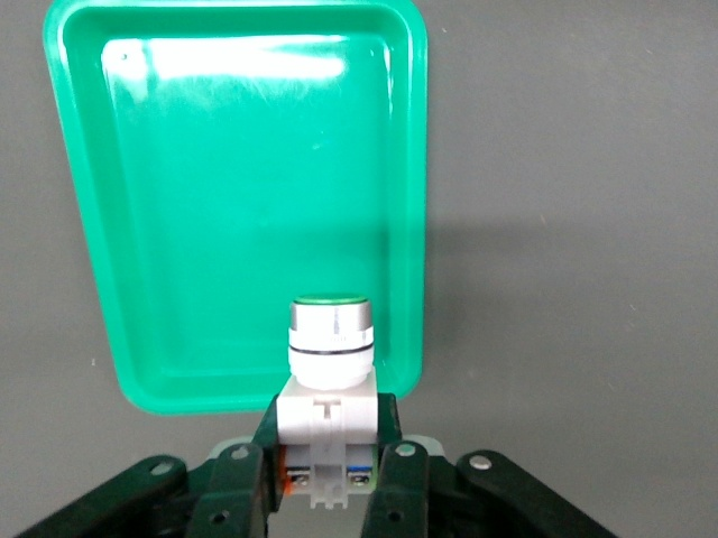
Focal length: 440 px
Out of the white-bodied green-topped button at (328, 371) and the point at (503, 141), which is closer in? The white-bodied green-topped button at (328, 371)
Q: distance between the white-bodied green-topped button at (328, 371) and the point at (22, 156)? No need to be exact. Around 35 cm
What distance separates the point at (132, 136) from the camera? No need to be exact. Around 34 cm
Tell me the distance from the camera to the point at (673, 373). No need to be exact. Around 44 cm
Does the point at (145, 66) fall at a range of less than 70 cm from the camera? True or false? True
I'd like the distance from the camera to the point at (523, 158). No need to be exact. Around 36 cm
